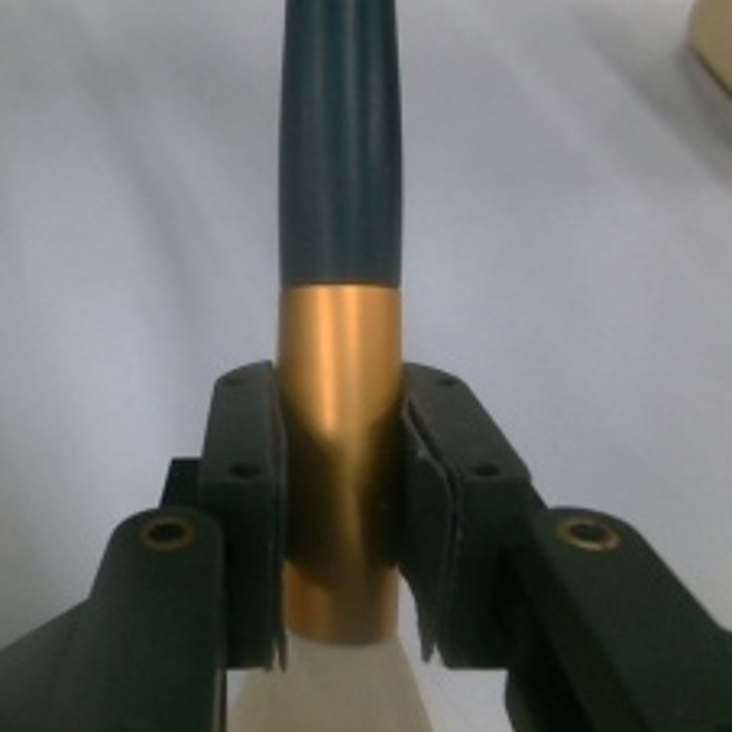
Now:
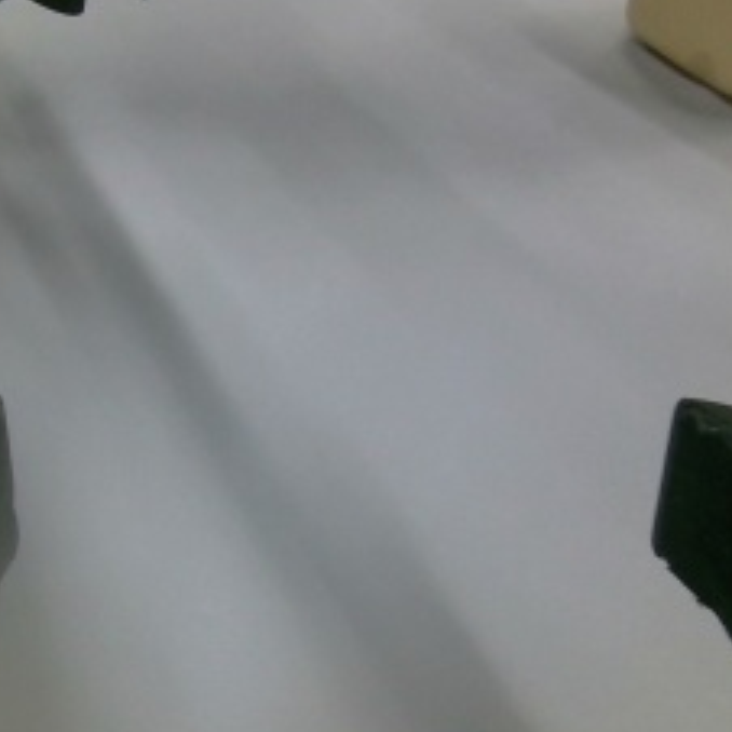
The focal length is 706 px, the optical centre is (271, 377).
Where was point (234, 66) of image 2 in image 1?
[269, 22]
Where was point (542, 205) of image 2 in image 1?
[563, 239]
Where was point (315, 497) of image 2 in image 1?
hidden
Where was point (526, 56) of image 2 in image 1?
[575, 52]
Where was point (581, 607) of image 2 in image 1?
hidden
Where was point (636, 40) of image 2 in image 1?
[693, 51]
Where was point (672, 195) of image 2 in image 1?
[692, 245]
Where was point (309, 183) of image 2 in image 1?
hidden
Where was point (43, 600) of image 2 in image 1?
[54, 598]
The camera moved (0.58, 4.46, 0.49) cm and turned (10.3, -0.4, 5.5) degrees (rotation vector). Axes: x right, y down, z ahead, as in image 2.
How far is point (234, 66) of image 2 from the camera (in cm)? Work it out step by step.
In image 1: (269, 22)
Lens distortion: small
Without the rotation = (269, 22) rotated by (-10.3, 0.4, -5.5) degrees = (248, 171)
Parallax in y = 171 − 66 = 105 px
Pixels from centre = 171 − 377 = -206 px
Depth = (focal length × move down − pixels from centre × move ahead) ÷ parallax = (706 × 4.46 − (-206) × 0.49) ÷ 105 = (3148.76 − (-100.94)) ÷ 105 = 3249.7 ÷ 105 = 30.9 cm
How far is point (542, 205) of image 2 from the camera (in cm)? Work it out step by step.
In image 1: (563, 239)
Lens distortion: small
Without the rotation = (563, 239) rotated by (-10.3, 0.4, -5.5) degrees = (554, 340)
Parallax in y = 340 − 205 = 135 px
Pixels from centre = 340 − 377 = -37 px
Depth = (focal length × move down − pixels from centre × move ahead) ÷ parallax = (706 × 4.46 − (-37) × 0.49) ÷ 135 = (3148.76 − (-18.13)) ÷ 135 = 3166.89 ÷ 135 = 23.5 cm
